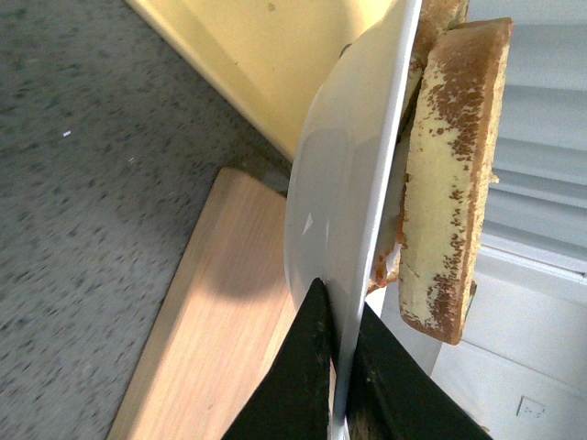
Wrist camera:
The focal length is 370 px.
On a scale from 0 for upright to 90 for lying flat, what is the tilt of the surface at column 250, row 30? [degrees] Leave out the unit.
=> 89
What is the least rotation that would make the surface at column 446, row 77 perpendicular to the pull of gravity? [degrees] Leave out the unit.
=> 87
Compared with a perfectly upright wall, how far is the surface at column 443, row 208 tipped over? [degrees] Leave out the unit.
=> 1
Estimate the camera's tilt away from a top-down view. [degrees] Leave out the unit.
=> 59
